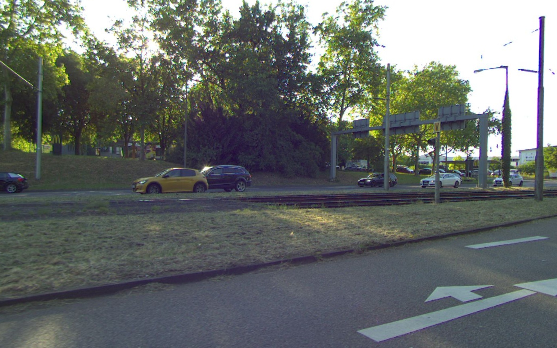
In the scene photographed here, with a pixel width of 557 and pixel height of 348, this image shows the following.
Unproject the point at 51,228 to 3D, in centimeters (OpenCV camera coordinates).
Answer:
(-472, 109, 794)

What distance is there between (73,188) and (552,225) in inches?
1198

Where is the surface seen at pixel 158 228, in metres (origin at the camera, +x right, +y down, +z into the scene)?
(-2.58, 1.13, 8.34)

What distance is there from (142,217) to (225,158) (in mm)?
30772

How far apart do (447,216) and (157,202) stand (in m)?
9.78

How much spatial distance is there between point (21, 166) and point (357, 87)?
118ft

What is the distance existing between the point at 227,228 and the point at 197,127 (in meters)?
35.5

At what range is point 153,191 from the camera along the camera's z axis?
65.0 ft

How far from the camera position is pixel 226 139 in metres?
40.7

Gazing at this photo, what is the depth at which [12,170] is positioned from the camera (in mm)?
32333

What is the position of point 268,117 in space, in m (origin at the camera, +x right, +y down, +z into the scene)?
(-1.26, -6.68, 48.36)

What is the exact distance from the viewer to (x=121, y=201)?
14.9 metres

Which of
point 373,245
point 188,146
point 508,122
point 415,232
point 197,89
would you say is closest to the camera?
point 373,245

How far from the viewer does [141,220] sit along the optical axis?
30.5ft

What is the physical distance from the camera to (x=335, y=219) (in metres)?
10.5

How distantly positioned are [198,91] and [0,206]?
34.1 m

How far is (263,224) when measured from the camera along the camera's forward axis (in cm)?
936

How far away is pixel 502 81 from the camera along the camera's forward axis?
34.8 metres

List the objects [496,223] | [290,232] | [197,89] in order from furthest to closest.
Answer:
[197,89]
[496,223]
[290,232]

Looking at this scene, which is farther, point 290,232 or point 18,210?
point 18,210

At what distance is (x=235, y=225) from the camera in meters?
9.02

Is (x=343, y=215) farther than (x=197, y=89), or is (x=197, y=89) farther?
(x=197, y=89)
